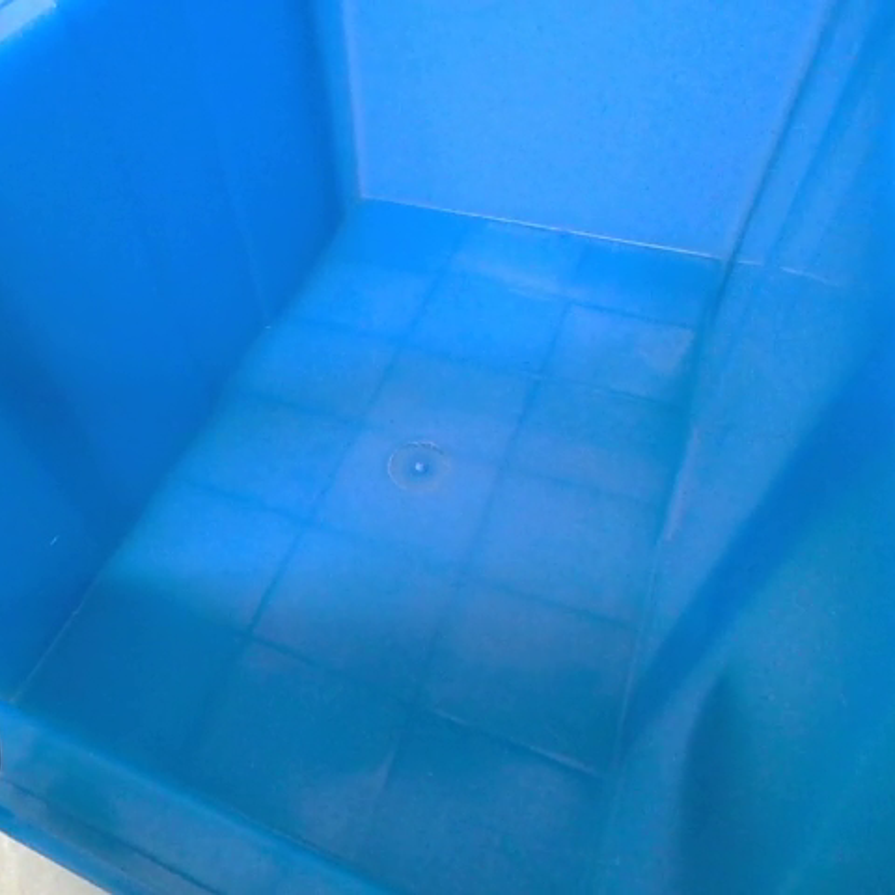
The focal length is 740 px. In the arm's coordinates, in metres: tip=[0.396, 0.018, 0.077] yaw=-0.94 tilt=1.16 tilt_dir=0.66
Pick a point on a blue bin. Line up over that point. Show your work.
Blue bin: at (390, 420)
Spot straight below the gripper: (379, 843)
Gap right in the image ~ 0.007 m
Gap up in the image ~ 0.106 m
Image right, in the arm's axes = (cos(yaw), sin(yaw)) = (cos(-0.94), sin(-0.94)) = (0.590, -0.808)
Image up, in the arm's axes = (-sin(yaw), cos(yaw)) = (0.808, 0.590)
Move = gap right * image right + gap up * image up = 0.007 * (0.590, -0.808) + 0.106 * (0.808, 0.590) = (0.090, 0.057) m
Target = tip + move = (0.396, 0.018) + (0.090, 0.057) = (0.486, 0.075) m
Distance to move = sqrt(0.090**2 + 0.057**2) = 0.107 m
Already lined up (within 0.02 m)? 0.107 >= 0.02, so no
